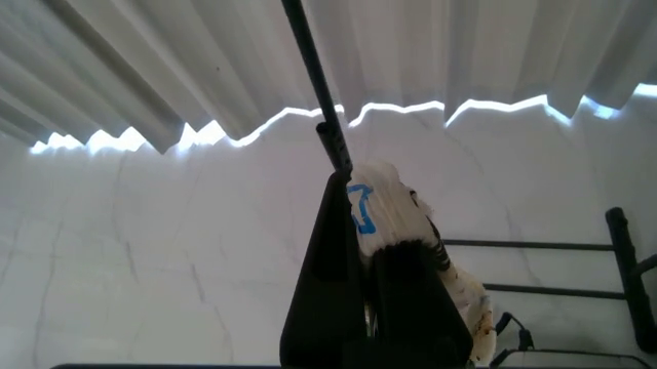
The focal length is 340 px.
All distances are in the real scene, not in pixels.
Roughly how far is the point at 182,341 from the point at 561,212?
4.478ft

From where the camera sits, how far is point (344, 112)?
1.451 metres

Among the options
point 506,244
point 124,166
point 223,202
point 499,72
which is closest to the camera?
point 506,244

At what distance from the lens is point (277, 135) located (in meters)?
1.527

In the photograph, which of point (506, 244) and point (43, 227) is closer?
point (506, 244)

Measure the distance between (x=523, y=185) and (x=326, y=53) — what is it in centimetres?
84.0

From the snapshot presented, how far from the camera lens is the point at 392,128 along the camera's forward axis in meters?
1.404

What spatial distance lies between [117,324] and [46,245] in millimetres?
622

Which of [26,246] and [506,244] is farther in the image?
[26,246]

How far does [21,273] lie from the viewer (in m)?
1.484

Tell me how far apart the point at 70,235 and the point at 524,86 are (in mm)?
2049

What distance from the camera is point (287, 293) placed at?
115.2cm

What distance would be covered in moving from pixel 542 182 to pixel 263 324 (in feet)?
3.544

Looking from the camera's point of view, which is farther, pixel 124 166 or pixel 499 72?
pixel 124 166

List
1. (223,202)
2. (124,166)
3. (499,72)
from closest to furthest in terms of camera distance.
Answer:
(499,72) → (223,202) → (124,166)

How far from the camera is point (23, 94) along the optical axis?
1.518 metres

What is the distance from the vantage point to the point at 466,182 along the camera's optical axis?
1.219 metres

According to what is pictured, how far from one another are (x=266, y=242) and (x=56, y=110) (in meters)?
1.278

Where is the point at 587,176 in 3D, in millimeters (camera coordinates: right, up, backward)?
(885, 33, -1124)

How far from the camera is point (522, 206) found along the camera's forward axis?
1131 mm

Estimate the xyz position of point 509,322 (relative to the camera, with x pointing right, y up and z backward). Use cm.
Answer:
(54.4, -40.5, -98.7)

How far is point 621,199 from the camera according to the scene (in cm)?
106.7

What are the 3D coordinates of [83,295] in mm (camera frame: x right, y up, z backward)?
(-992, -447, -1350)
